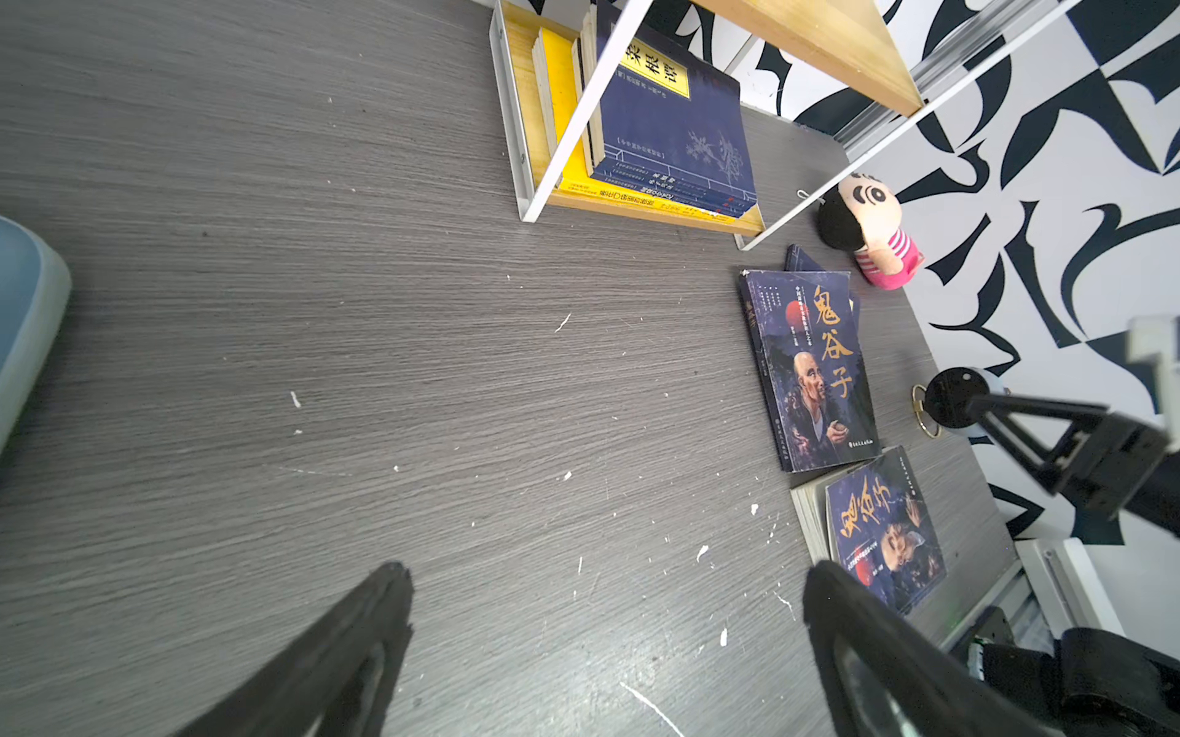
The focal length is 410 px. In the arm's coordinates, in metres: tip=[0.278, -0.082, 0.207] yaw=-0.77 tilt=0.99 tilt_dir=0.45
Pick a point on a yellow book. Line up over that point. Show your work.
Yellow book: at (555, 50)
Where the gripper would land: (451, 571)
Error right in the image ≈ 0.019 m
Error up in the image ≈ 0.389 m
Image right, in the arm's axes = (cos(yaw), sin(yaw)) = (cos(-0.77), sin(-0.77)) = (0.718, -0.696)
Image up, in the arm's axes = (-sin(yaw), cos(yaw)) = (0.696, 0.718)
Move = error right × image right + error up × image up = 0.019 × (0.718, -0.696) + 0.389 × (0.696, 0.718) = (0.284, 0.266) m
Goal = tip + move = (0.278, -0.082) + (0.284, 0.266) = (0.562, 0.184) m
Distance to move = √(0.284² + 0.266²) = 0.389 m
Lined up already (within 0.02 m)? 0.389 ≥ 0.02, so no
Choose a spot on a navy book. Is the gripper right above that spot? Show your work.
Navy book: at (665, 134)
Where the gripper would land: (451, 571)
Error right in the image ≈ 0.122 m
Error up in the image ≈ 0.328 m
Image right, in the arm's axes = (cos(yaw), sin(yaw)) = (cos(-0.77), sin(-0.77)) = (0.718, -0.696)
Image up, in the arm's axes = (-sin(yaw), cos(yaw)) = (0.696, 0.718)
Move = error right × image right + error up × image up = 0.122 × (0.718, -0.696) + 0.328 × (0.696, 0.718) = (0.316, 0.151) m
Goal = tip + move = (0.278, -0.082) + (0.316, 0.151) = (0.594, 0.069) m
Distance to move = √(0.316² + 0.151²) = 0.350 m
Lined up (within 0.02 m)? 0.350 ≥ 0.02, so no
